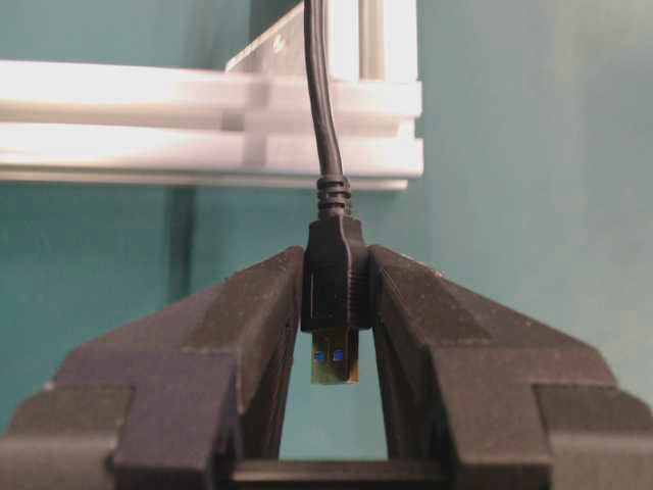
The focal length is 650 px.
How far is the point at column 443, row 57 from me, looking through this camera?
approximately 9 in
The point at column 620, row 134 vs the point at column 102, row 157: is the first one nearer the camera?
no
Along the viewing direction, how far away is the point at column 22, row 33?
approximately 8 in
i need the depth for the point at column 456, row 262
approximately 9 in
What is the direct line distance between the point at column 456, row 262 and the point at column 110, row 182?
approximately 5 in
I want to know how far the point at column 110, row 182 is from the camera.
approximately 8 in
Under 20 in from the camera, the point at column 437, row 60?
yes
